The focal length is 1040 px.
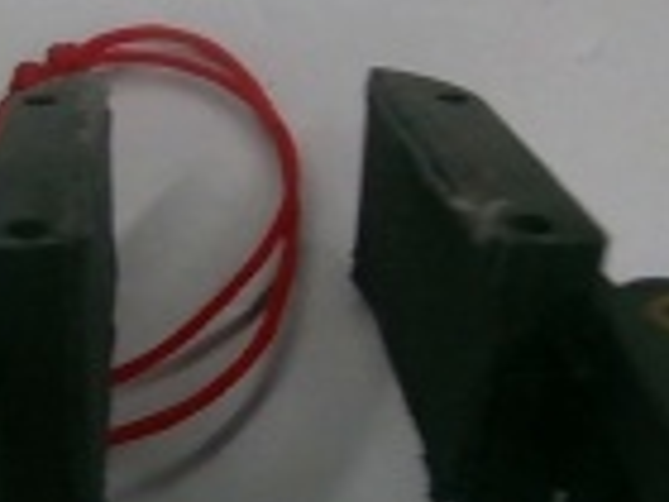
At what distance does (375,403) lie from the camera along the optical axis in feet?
0.36

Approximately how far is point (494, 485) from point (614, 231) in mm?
45

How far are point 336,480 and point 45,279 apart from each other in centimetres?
4.4

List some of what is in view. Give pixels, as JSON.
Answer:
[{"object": "thin red rubber band", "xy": [222, 231]}]

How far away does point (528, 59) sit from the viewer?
127mm

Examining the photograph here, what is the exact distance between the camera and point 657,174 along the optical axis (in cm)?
12.4

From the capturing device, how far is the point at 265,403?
0.11m

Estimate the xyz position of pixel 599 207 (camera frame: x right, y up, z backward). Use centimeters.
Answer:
(2.9, 0.5, -12.1)

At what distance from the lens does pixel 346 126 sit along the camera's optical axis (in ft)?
0.40

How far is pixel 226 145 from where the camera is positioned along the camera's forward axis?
117 millimetres

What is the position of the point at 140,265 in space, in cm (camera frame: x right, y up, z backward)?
(-2.1, -0.2, -11.1)

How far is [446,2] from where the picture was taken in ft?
0.42

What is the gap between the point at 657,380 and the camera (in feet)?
0.24
